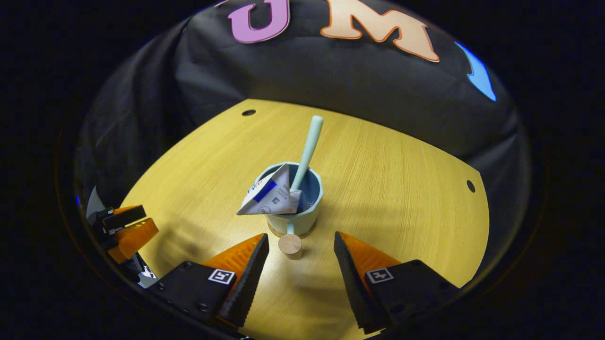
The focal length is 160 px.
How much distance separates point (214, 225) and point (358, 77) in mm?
544

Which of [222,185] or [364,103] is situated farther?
[364,103]

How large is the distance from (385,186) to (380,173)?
1.54 inches

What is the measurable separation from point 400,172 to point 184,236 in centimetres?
47.8

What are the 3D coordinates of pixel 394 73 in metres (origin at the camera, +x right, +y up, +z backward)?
(0.260, 0.324, -0.276)

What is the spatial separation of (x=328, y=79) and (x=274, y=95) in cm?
22.0

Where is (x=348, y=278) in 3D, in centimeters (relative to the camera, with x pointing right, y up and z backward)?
(3.0, -7.9, -7.5)

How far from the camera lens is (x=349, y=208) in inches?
9.67

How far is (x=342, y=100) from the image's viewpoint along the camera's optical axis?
1.407 feet

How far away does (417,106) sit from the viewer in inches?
12.58

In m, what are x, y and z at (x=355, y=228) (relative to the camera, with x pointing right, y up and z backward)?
(0.084, -0.099, -0.220)

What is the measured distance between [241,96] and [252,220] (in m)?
0.591

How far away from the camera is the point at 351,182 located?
0.282m

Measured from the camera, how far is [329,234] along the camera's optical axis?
215mm

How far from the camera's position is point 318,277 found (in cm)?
16.6

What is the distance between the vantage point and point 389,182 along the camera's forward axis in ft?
0.924

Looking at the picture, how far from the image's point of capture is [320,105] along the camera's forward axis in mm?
471

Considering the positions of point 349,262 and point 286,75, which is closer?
point 349,262

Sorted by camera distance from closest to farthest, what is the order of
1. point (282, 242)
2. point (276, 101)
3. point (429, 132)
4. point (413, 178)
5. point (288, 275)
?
point (282, 242) < point (288, 275) < point (413, 178) < point (429, 132) < point (276, 101)

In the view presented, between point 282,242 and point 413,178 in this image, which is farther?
point 413,178

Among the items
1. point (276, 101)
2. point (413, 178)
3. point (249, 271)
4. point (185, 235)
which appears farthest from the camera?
point (276, 101)

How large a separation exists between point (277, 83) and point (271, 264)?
58.9cm

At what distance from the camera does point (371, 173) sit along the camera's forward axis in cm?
29.8
